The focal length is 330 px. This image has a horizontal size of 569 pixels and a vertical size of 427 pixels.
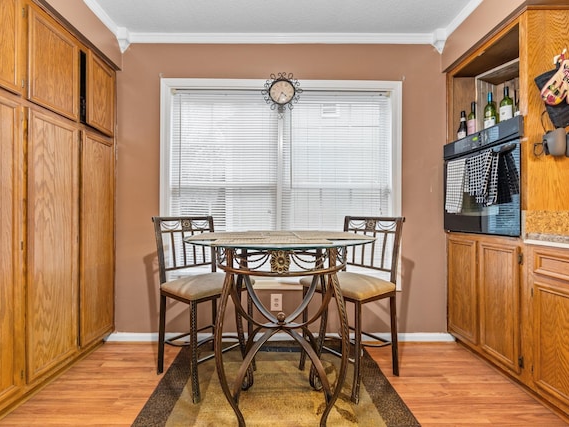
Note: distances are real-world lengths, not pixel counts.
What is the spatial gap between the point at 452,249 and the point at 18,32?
3.05 meters

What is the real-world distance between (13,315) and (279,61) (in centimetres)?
241

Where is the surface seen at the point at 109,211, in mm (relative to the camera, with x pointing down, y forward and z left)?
(-16, 2551, 1351)

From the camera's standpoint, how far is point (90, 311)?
2303 mm

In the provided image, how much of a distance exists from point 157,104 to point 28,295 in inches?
64.6

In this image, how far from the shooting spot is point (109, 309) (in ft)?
8.39

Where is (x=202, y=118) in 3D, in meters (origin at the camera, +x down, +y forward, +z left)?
(-0.78, 2.73, 0.67)

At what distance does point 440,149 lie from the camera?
2.73m

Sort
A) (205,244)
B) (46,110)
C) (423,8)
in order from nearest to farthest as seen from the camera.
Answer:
(205,244) → (46,110) → (423,8)

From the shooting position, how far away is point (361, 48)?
2.71 meters

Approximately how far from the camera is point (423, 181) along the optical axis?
2728 millimetres

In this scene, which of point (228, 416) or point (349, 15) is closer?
point (228, 416)

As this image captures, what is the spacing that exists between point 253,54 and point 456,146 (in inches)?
67.7

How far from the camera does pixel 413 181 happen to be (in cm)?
273

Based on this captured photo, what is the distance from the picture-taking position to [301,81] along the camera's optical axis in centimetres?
269

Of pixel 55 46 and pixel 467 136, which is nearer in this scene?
pixel 55 46

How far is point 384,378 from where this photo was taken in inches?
80.8

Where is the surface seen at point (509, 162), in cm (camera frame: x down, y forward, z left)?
(-30, 199, -132)

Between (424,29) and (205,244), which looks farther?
(424,29)

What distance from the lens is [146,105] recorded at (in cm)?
267

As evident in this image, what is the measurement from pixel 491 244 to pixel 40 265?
2691 mm

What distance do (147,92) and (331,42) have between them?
5.02ft

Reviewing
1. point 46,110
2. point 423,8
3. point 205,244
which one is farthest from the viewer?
point 423,8
